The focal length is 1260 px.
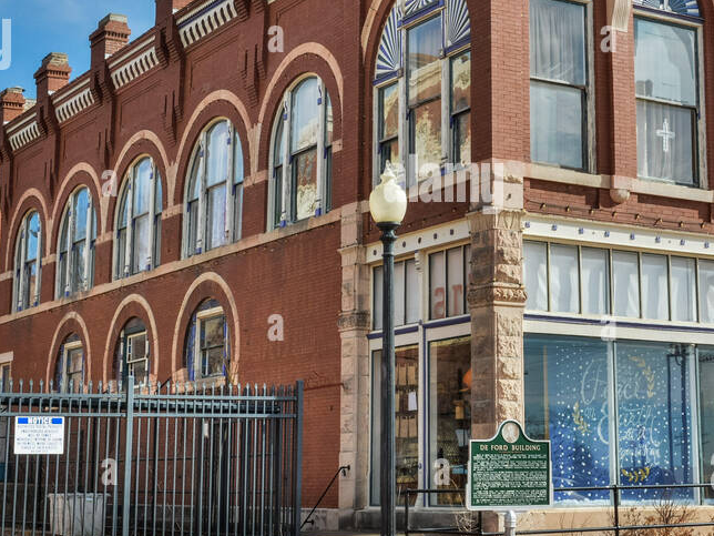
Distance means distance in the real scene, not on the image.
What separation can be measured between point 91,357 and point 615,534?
17.2 m

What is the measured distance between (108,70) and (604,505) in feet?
58.8

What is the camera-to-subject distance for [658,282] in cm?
1828

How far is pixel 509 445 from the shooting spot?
1348cm

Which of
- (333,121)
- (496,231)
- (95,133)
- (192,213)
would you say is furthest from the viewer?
(95,133)

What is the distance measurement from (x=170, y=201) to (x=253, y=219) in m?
3.98

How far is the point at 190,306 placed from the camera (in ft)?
85.2

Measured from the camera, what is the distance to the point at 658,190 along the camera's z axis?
18.3m

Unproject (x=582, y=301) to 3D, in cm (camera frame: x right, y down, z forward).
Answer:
(318, 47, 1759)

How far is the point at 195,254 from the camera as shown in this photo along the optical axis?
86.2 feet

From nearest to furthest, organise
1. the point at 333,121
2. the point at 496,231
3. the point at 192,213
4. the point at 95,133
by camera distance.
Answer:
the point at 496,231 → the point at 333,121 → the point at 192,213 → the point at 95,133

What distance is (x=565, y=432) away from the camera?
56.3ft

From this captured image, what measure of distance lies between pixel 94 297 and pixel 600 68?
15896mm

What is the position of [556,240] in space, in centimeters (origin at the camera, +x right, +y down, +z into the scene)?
(279, -39, 1752)

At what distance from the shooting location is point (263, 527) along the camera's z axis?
1713 centimetres

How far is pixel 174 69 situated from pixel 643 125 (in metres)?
12.4

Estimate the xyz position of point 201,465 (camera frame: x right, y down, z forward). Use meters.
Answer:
(-2.13, 2.71, 17.54)

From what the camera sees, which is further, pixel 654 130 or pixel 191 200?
pixel 191 200

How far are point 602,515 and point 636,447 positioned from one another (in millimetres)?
1207

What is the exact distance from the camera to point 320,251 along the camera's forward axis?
21.2 metres

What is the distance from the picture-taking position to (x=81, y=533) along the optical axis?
1875 cm

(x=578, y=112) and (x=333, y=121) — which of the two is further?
(x=333, y=121)

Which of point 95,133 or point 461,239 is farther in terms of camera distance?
point 95,133
